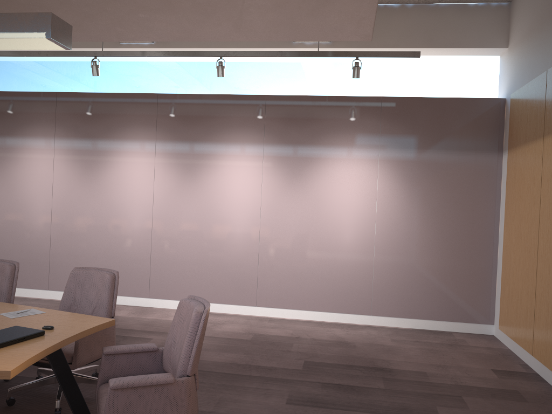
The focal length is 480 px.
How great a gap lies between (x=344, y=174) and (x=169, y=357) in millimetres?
4026

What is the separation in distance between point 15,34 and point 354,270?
4867mm

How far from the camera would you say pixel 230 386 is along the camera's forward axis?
4039mm

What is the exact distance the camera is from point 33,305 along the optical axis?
21.5 ft

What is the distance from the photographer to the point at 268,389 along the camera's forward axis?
4.02 m

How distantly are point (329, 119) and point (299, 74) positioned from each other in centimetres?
89

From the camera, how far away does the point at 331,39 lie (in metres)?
4.39

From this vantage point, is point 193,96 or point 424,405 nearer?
point 424,405

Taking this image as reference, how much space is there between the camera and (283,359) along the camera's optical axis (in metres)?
4.81

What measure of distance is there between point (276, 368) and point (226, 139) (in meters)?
3.31

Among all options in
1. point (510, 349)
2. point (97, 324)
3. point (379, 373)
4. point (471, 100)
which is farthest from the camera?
point (471, 100)

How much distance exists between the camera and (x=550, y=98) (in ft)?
15.6

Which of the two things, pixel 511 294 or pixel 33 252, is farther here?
pixel 33 252

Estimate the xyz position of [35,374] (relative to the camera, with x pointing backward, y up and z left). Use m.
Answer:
(-4.11, -1.44, 2.07)

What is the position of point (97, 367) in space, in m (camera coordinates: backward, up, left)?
(-4.04, -1.36, 1.51)

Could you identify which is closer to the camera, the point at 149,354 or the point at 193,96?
the point at 149,354

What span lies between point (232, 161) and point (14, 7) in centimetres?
324

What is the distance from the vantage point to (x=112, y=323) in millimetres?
3142

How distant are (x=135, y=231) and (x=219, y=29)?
3531 millimetres

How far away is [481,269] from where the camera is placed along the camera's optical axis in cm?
616

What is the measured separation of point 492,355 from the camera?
527 centimetres

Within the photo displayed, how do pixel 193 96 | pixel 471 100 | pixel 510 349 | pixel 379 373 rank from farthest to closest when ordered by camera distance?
pixel 193 96
pixel 471 100
pixel 510 349
pixel 379 373

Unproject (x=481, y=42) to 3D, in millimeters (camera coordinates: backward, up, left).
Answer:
(-6162, 2116, -2644)
